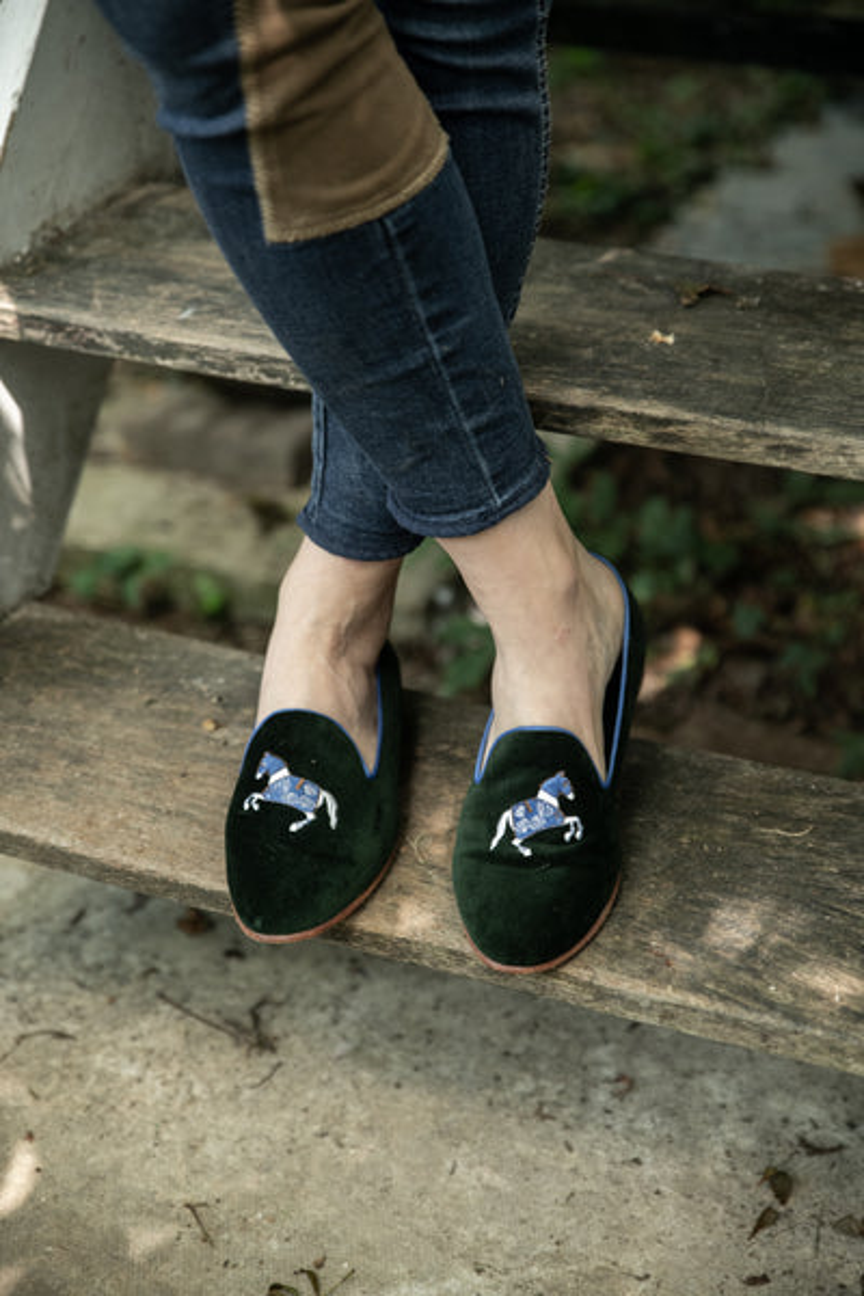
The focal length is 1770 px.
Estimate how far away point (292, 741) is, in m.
0.987
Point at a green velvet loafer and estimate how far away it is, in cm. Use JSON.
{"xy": [545, 832], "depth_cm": 92.8}
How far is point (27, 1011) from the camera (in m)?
1.117
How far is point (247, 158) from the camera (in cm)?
77.3
